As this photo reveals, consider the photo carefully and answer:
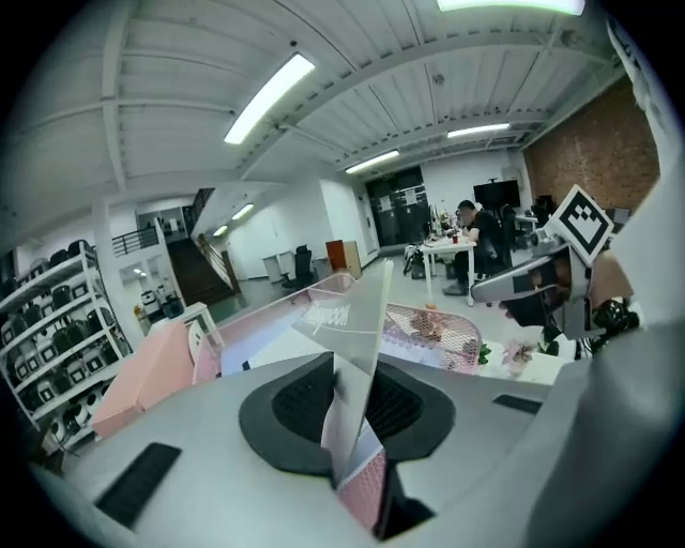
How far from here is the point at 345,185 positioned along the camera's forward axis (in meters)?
3.854

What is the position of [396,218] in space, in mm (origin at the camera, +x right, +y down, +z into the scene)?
(1706, -1775, 4910)

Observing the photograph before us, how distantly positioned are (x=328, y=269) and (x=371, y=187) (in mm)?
3370

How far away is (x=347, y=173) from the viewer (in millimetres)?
3960

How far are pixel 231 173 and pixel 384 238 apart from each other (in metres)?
4.619

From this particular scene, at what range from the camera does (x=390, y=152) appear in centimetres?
256.0

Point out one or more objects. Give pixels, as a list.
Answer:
- notebook (353,332)

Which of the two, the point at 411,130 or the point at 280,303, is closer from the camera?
the point at 280,303

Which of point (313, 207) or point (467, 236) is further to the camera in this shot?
point (313, 207)

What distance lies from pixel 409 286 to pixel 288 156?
3.302 m

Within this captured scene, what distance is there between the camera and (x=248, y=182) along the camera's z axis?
2.699 m

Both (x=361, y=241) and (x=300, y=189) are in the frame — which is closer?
(x=300, y=189)

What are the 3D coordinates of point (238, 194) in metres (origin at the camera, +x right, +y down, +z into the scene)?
(-2.644, -2.001, 3.385)

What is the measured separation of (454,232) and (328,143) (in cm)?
264.3

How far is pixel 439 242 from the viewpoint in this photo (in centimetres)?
180.3

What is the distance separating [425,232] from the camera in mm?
2061

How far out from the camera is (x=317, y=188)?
318.1cm

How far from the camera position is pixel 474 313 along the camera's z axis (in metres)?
1.487
